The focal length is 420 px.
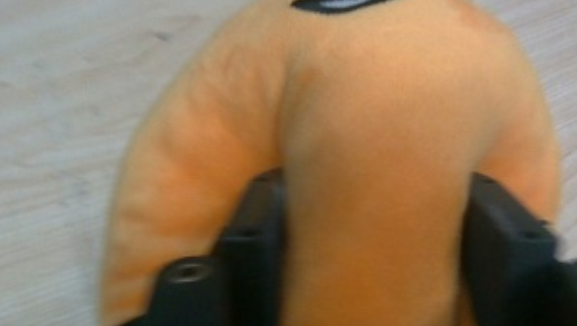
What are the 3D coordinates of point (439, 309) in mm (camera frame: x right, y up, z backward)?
(33, -32, -87)

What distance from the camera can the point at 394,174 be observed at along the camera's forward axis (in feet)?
0.31

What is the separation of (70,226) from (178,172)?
0.08 meters

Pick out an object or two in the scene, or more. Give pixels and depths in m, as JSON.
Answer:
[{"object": "orange plush toy", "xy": [348, 151], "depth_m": 0.097}]

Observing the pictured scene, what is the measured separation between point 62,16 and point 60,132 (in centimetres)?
8.1

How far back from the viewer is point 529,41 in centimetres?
20.1

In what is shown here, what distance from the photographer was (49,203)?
0.19 meters

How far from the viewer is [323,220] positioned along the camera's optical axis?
0.10m

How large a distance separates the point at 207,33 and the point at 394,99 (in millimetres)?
155

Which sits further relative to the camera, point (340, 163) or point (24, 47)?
point (24, 47)

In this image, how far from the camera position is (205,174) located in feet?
0.43

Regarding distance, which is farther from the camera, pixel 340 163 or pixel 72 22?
pixel 72 22

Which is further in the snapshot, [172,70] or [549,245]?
[172,70]

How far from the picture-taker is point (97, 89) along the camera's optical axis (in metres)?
0.22

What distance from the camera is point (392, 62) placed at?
110 mm

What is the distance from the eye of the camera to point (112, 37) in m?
0.24

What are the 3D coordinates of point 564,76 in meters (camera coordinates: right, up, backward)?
(0.131, 0.042, -0.188)
